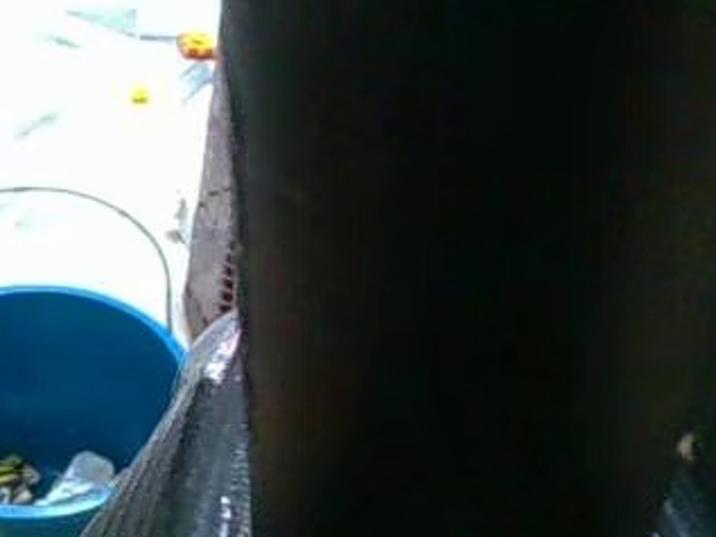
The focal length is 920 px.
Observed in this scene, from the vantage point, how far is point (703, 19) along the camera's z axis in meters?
0.05

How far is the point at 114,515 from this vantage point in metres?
0.07

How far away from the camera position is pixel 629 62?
49 mm

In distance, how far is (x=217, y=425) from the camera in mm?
68

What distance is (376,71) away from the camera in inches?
2.00

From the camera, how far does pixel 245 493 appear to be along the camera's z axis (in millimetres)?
64
